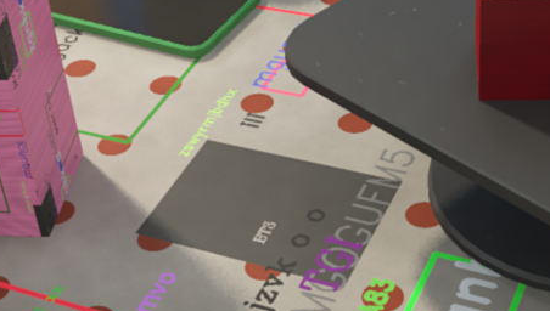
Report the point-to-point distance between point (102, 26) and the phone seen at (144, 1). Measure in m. Approximately 0.033 m
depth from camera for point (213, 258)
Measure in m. Approximately 0.559 m
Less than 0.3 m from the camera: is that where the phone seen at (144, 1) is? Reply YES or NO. NO
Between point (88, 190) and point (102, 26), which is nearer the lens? Point (88, 190)
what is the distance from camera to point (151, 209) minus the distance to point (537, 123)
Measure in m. Approximately 0.117 m
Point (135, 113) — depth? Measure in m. Approximately 0.655 m
